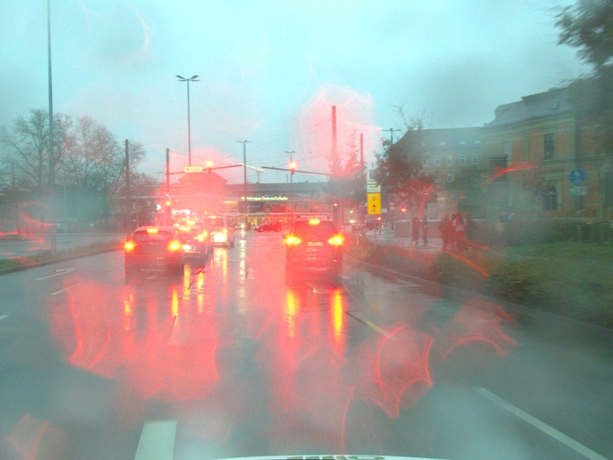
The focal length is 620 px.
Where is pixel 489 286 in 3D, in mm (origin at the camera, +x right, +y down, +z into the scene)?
(3795, 1107, 12868)

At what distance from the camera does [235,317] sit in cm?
1056

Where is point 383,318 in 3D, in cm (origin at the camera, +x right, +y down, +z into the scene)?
(336, 366, 2693)

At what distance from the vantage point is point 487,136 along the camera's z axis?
69.8 meters

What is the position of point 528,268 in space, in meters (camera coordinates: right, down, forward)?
(4.29, 0.71, 11.99)

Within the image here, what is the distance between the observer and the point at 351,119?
26.7 m

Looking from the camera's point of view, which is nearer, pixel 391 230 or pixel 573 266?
pixel 573 266

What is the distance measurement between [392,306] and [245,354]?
19.8 meters

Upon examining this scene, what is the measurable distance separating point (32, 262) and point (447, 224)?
17.6m

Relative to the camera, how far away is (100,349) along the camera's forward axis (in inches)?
303

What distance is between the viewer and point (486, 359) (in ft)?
24.0

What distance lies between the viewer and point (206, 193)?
2007 inches

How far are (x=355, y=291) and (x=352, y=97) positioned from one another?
7.96 metres

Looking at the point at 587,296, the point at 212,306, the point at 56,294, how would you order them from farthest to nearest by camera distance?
the point at 212,306, the point at 56,294, the point at 587,296

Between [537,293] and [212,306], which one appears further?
[212,306]

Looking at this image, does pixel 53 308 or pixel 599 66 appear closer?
pixel 599 66

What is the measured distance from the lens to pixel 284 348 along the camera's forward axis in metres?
7.86

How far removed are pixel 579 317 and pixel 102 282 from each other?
13.4 meters

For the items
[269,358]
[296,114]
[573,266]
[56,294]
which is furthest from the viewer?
[296,114]

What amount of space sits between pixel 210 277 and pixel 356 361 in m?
26.5

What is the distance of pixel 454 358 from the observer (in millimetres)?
7270

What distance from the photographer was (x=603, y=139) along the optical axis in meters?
8.87

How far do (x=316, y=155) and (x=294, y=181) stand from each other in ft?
4.75
